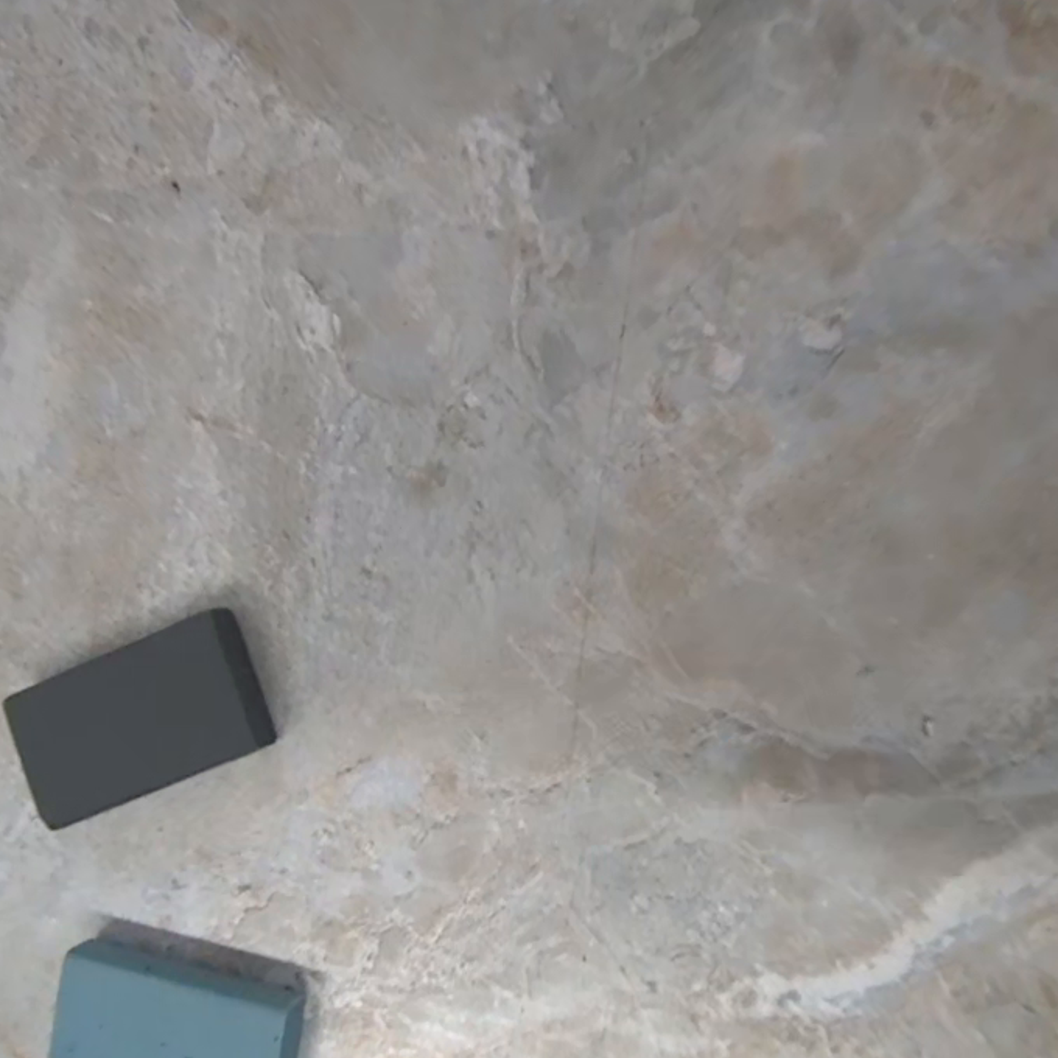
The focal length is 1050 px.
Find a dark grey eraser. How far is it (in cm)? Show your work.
Location: (150, 713)
Edges: (22, 764), (254, 671)
Size in the image = sqrt((254 - 22)**2 + (764 - 671)**2) = 250 px
Physical size ~ 4.6 cm
Distance = focal length * physical size / size in the image = 1050 * 4.6 / 250 = 19.3 cm
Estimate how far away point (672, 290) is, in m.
0.179
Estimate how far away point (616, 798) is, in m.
0.185
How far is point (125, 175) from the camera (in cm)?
19.2
